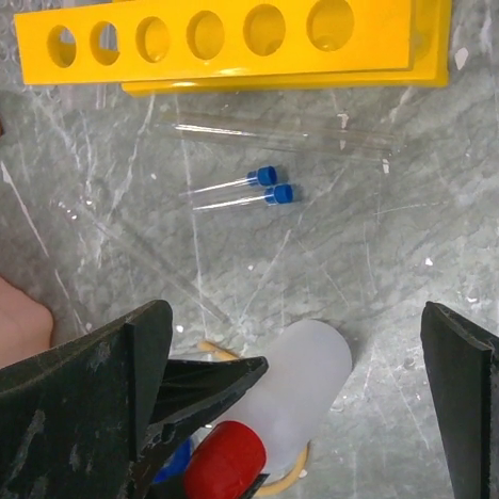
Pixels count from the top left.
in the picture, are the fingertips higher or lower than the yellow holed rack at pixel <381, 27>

Lower.

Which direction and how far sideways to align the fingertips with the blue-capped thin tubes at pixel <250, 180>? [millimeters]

Left by 39 mm.

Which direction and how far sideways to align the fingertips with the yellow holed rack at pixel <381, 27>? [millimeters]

Right by 33 mm.

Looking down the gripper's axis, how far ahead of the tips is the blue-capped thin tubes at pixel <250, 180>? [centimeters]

~16.7 cm.

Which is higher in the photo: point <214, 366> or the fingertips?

The fingertips.

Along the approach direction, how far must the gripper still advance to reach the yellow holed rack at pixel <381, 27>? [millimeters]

~112 mm.

